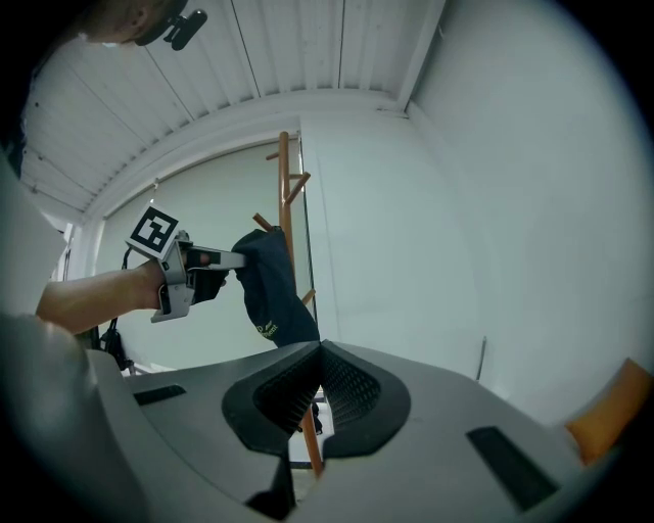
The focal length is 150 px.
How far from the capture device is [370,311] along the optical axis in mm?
699

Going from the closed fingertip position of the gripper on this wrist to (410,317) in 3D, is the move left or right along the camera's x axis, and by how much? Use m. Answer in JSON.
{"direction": "right", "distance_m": 0.423}

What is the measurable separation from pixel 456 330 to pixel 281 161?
112.6cm

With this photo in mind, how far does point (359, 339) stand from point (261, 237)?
636 millimetres

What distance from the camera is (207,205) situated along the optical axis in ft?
3.065

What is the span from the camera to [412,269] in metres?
0.729

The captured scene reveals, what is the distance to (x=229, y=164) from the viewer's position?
975 mm

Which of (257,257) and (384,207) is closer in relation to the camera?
(257,257)

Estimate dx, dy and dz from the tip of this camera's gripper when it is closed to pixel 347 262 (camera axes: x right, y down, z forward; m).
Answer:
(0.102, -0.052, 0.614)

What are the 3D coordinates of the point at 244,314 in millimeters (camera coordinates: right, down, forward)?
(-505, 319, 847)

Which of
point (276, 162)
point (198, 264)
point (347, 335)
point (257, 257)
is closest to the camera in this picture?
point (198, 264)

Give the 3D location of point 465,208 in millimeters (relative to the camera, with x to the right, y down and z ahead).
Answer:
(822, -316, 714)

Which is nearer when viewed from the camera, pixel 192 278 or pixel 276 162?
pixel 192 278

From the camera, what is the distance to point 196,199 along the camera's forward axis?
0.943 m

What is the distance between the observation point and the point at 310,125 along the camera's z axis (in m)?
0.850

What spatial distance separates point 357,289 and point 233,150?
1.404 metres

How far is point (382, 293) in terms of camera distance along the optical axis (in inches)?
28.03

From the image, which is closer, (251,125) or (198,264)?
(198,264)

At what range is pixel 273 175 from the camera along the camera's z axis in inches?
38.10

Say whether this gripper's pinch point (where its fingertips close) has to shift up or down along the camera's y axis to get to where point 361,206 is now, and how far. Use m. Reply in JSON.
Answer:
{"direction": "up", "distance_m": 0.338}

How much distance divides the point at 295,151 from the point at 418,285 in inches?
47.79

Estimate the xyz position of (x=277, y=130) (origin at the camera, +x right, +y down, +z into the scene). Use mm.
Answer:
(-394, -1032, 961)

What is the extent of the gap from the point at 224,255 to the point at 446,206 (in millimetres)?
1080

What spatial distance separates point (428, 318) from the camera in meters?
0.698

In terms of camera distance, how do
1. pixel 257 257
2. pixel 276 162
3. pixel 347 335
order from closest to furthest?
pixel 257 257 < pixel 347 335 < pixel 276 162

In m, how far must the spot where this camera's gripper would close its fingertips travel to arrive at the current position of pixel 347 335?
0.648

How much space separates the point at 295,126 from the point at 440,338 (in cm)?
171.8
